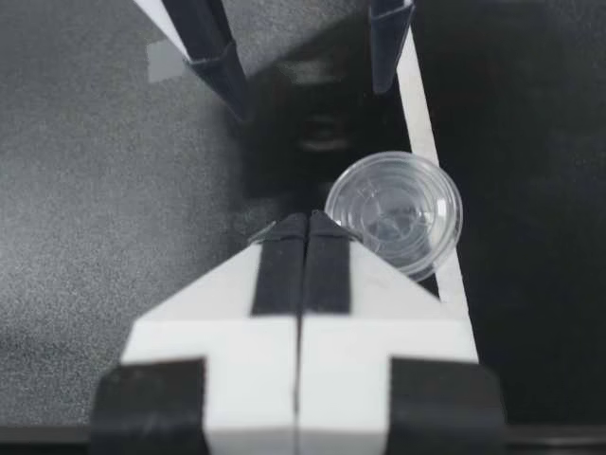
viewer distance to pixel [557, 310]:
20.9 cm
pixel [61, 386] depth estimate:
24.8 cm
3D dist pixel [61, 386] to pixel [221, 182]:
10.7 cm
pixel [125, 204] range from camera:
26.6 cm
distance camera to pixel [393, 150]:
24.0 cm
sensor-to-pixel [121, 341] distance:
24.7 cm
pixel [221, 182] depth estimate:
25.7 cm
